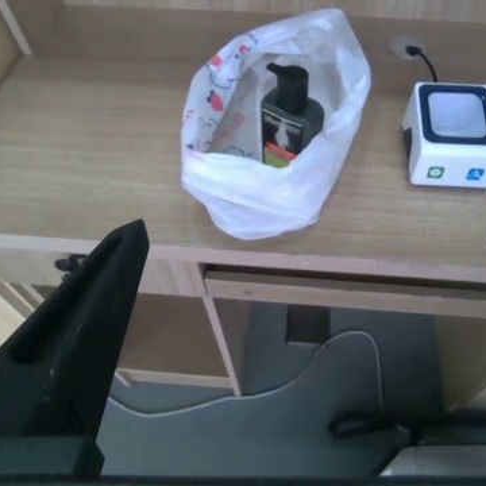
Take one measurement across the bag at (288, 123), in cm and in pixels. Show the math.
Actual size ≈ 18.8 cm
Opposite edges: (189, 94), (349, 142)
Size in the image = √((349 − 189)² + (142 − 94)²) = 167 px
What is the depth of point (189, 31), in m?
0.710
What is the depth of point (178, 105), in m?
0.610
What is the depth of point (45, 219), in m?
0.502
